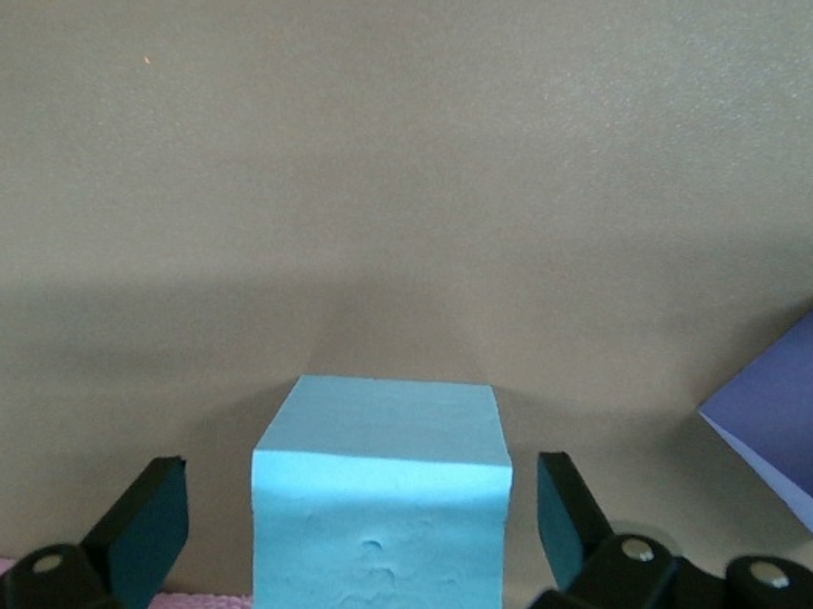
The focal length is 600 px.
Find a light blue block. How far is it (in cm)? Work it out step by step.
Position in the image: (383, 477)
Endpoints: (253, 495), (508, 495)
Apparent size = 508 − 253 = 255 px
True size ≈ 5.7 cm
Distance from the camera = focal length × true size ÷ apparent size = 600 × 5.7 ÷ 255 = 13.4 cm
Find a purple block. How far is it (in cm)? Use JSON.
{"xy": [804, 413], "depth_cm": 15.5}
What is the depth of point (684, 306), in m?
0.187
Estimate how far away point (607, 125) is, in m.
0.183
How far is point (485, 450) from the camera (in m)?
0.141
